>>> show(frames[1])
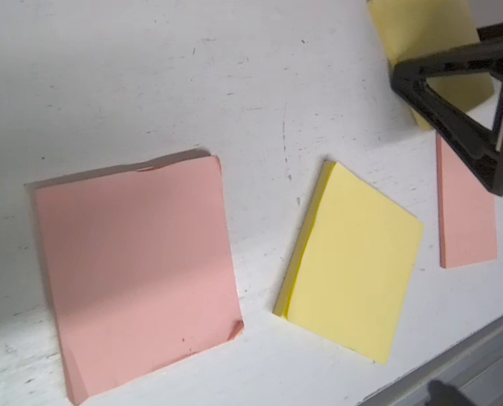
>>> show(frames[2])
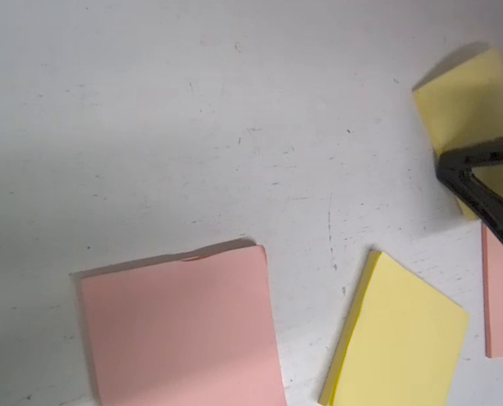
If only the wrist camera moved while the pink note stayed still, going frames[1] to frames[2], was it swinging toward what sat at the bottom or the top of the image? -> the top
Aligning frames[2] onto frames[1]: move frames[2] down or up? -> up
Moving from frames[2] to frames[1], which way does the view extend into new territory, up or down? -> down
